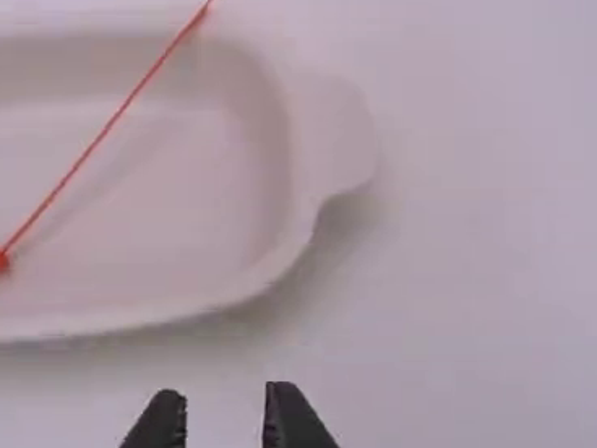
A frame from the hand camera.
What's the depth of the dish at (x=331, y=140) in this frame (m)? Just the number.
0.236
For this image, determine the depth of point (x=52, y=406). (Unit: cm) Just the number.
21.4
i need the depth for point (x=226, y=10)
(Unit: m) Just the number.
0.331
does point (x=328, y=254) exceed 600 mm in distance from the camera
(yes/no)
no
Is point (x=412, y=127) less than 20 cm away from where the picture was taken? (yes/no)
no
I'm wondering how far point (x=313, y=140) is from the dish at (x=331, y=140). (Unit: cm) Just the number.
0.7
